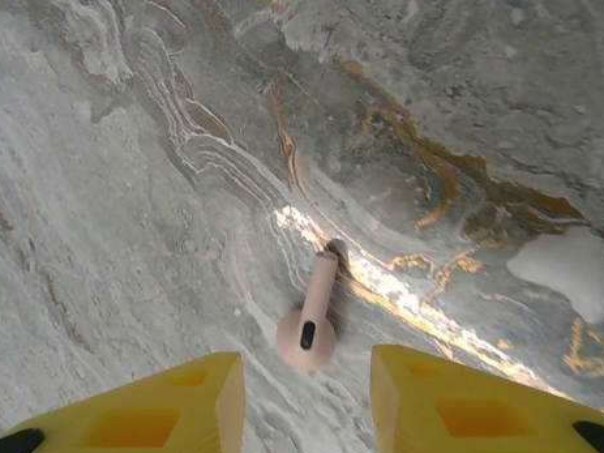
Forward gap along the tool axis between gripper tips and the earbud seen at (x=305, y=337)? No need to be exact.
3 centimetres
